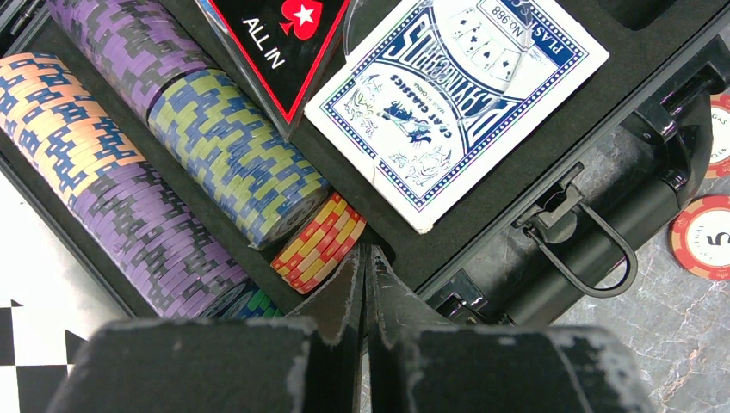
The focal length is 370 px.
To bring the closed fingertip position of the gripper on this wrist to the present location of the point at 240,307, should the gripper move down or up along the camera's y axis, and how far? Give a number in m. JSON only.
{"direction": "down", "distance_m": 0.022}

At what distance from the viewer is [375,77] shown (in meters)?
0.134

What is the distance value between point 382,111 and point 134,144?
0.109 m

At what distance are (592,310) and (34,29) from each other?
0.294 m

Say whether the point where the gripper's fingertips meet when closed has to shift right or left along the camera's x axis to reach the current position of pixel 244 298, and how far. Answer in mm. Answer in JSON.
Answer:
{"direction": "left", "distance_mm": 49}

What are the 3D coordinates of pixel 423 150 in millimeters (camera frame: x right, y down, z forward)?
(19, -21, 134)

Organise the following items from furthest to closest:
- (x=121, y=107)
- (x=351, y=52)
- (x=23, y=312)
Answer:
1. (x=23, y=312)
2. (x=121, y=107)
3. (x=351, y=52)

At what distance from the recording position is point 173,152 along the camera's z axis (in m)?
0.144

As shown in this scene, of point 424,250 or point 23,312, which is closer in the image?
point 424,250

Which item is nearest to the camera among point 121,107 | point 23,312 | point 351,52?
point 351,52

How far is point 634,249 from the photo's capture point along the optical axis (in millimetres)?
165

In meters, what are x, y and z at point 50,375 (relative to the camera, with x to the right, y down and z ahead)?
(-0.198, 0.104, 0.228)

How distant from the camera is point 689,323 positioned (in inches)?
6.97

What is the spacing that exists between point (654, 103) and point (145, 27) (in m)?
0.193

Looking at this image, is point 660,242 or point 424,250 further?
point 660,242

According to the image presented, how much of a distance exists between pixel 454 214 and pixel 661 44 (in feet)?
0.304

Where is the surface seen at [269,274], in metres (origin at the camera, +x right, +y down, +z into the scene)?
(-0.042, 0.027, 0.152)

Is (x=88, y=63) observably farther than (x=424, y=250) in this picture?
Yes

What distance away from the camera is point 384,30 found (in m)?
0.133

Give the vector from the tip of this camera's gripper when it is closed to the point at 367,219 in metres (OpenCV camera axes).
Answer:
(0.001, -0.014, -0.003)

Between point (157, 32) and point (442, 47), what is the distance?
0.359 ft

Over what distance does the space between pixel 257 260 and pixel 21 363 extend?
20.4 cm

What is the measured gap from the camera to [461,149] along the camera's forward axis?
13.2 centimetres

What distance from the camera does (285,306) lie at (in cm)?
15.2

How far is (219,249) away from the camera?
0.153 meters

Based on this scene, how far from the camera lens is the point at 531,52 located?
0.127 m

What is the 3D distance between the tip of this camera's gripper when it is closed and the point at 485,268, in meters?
0.073
